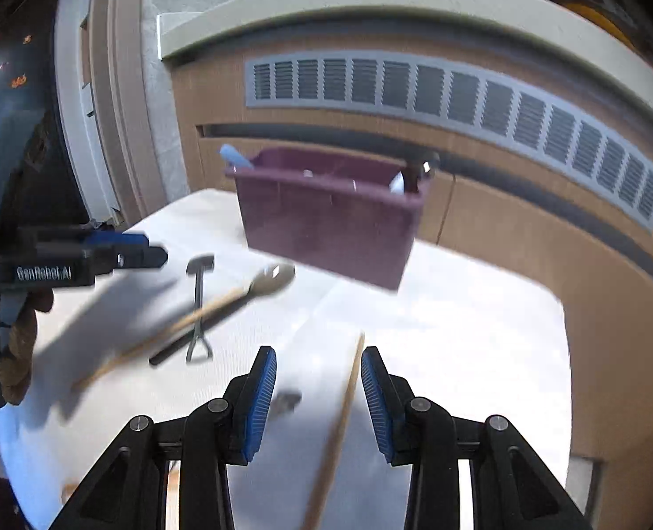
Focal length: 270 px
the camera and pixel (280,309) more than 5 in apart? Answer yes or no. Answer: yes
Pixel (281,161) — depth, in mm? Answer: 311 mm
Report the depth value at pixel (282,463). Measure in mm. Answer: 140 mm
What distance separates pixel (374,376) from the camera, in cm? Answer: 9.5 cm
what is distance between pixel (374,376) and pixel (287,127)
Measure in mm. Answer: 360 mm
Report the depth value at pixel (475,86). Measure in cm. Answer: 20.9 cm
